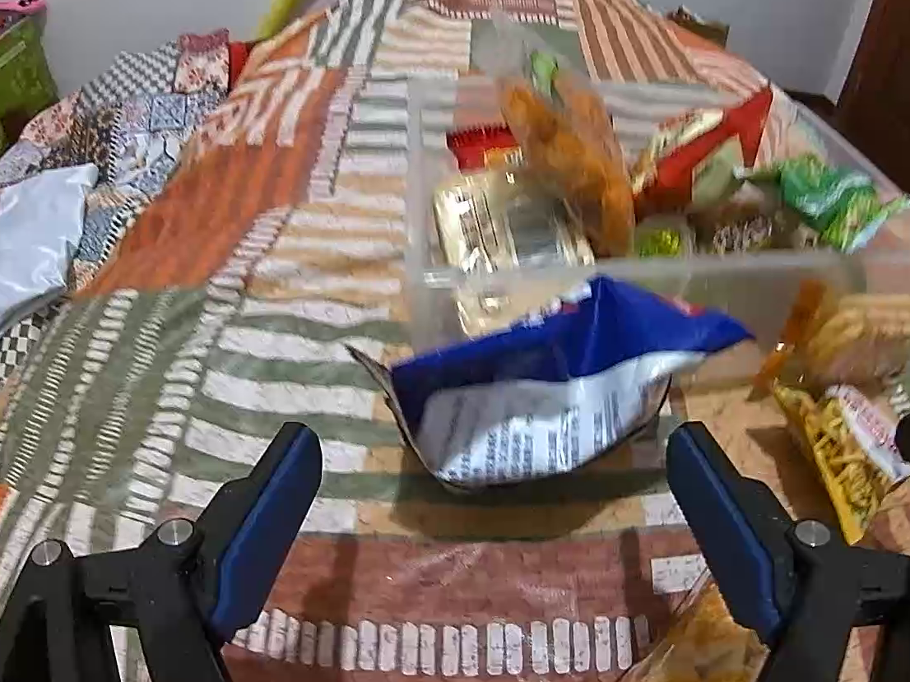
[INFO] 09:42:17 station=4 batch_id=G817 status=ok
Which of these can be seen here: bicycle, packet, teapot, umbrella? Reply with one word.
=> Packet
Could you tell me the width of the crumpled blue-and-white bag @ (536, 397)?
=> 1.5 inches wide.
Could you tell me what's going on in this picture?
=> A two-fingered gripper is reaching over a patterned bedspread toward a shiny packet, with a clear plastic bin of assorted packaged items behind it.
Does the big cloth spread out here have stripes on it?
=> Yes, the cloth is covered in striped patches.
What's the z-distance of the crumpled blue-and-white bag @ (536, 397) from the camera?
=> Approximately 4.7 inches.
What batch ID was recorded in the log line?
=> Batch ID G817
